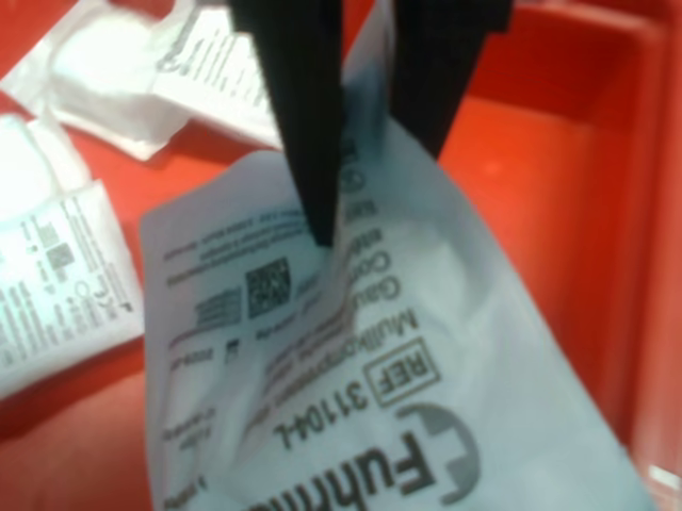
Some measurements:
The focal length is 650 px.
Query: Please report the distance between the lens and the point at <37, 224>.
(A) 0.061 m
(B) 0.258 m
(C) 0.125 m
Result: (B)
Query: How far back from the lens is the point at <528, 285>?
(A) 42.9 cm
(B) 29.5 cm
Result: (B)
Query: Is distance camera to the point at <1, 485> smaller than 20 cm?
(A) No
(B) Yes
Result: (A)
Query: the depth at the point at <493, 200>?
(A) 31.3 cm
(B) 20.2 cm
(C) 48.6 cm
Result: (A)
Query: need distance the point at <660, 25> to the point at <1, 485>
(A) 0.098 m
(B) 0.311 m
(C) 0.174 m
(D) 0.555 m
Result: (B)
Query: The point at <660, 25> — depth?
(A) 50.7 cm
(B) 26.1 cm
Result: (B)
